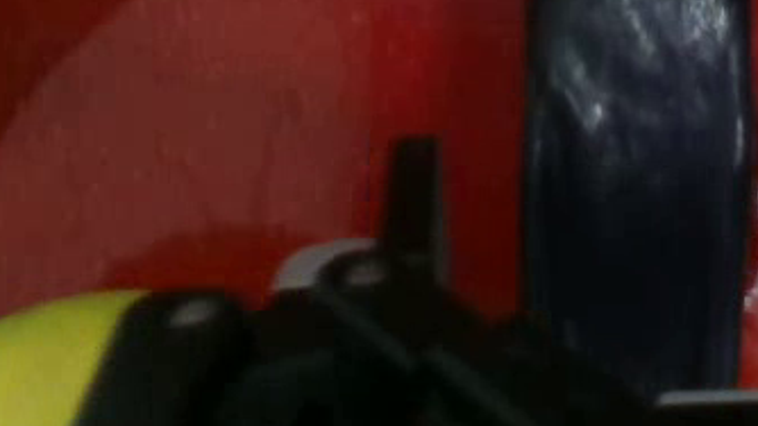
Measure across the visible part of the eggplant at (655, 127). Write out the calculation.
Physical size ≈ 3.3 cm
Edges: (525, 123), (752, 131)
Size in pixels = √((752 - 525)² + (131 - 123)²) = 227 px
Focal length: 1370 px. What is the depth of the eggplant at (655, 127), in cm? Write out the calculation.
Distance from the camera = focal length × physical size / size in pixels = 1370 × 3.3 / 227 = 19.9 cm
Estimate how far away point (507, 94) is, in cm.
23.1
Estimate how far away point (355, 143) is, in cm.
23.2
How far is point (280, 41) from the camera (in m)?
0.233
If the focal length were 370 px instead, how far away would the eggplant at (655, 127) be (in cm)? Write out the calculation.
Distance from the camera = focal length × physical size / size in pixels = 370 × 3.3 / 227 = 5.4 cm
